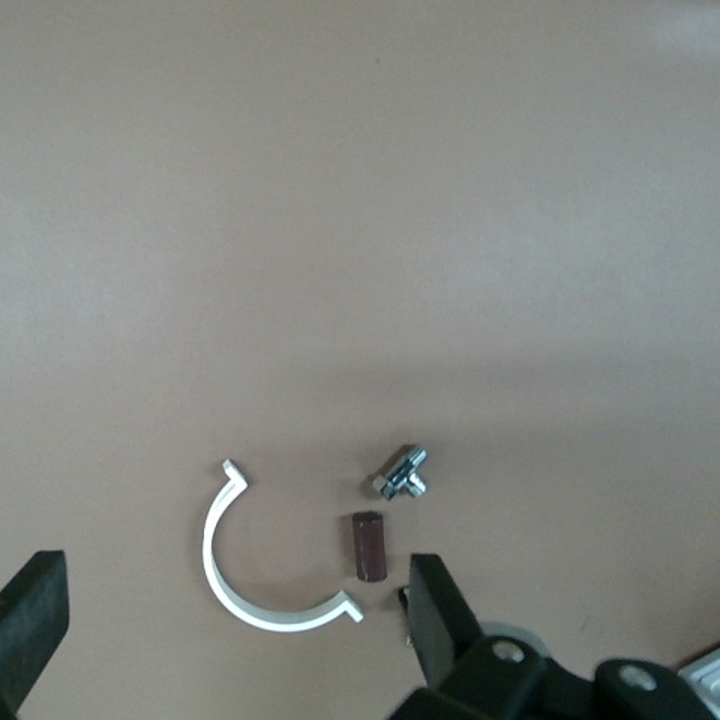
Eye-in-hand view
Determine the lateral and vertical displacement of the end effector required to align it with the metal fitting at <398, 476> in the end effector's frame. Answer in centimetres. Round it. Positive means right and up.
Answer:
+13, -8
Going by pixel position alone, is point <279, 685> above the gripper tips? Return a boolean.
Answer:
False
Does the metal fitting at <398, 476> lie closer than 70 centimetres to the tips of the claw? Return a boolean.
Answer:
True
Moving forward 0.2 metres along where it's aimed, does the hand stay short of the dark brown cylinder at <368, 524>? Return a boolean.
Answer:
True
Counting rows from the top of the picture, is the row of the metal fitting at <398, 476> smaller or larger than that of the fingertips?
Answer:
Smaller
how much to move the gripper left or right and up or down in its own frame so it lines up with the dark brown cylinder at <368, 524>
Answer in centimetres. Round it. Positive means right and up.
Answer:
+10, -12
